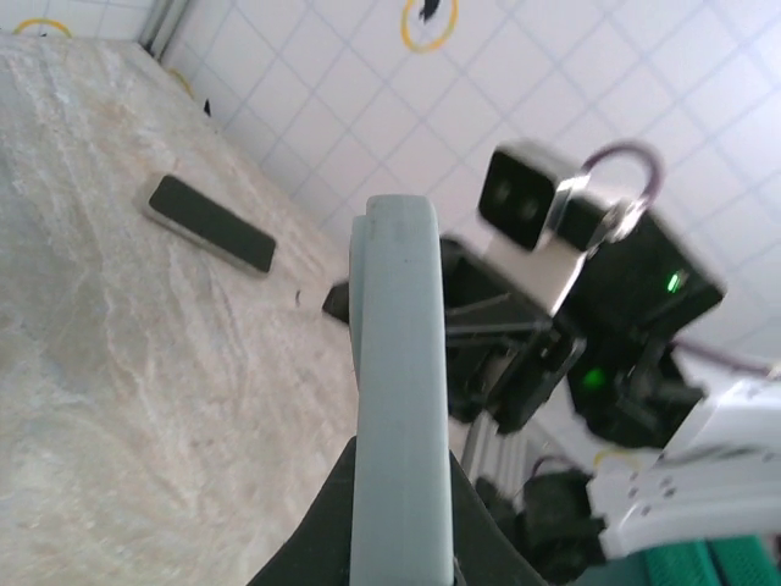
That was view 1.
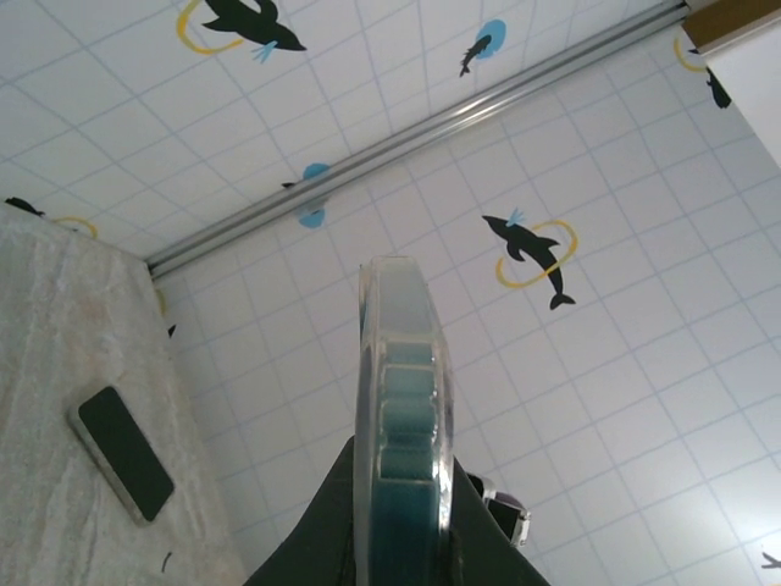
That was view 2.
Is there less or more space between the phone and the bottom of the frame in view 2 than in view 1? Less.
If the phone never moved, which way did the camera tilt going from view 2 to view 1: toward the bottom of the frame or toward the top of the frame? Toward the bottom of the frame.
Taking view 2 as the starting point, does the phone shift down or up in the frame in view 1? Up.
